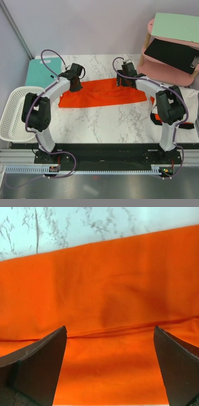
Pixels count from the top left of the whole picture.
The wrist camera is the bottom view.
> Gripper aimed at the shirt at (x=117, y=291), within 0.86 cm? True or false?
False
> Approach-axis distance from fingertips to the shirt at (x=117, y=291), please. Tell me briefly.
It's 7.0 cm.
